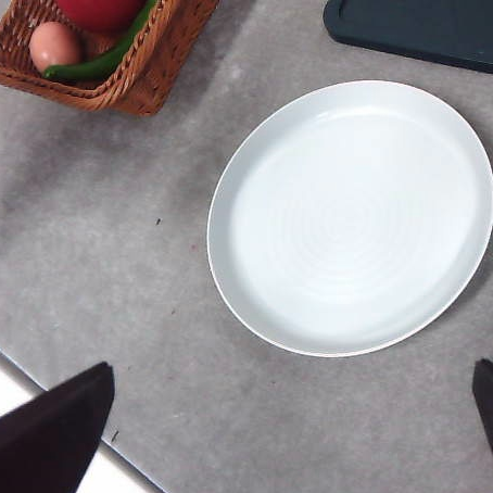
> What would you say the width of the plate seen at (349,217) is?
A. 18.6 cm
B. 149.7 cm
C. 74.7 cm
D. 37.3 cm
A
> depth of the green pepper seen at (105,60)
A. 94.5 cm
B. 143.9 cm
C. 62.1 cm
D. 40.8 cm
D
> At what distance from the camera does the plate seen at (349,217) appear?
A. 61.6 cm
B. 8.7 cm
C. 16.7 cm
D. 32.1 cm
D
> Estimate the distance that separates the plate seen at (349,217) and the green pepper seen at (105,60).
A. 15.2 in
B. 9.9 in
B
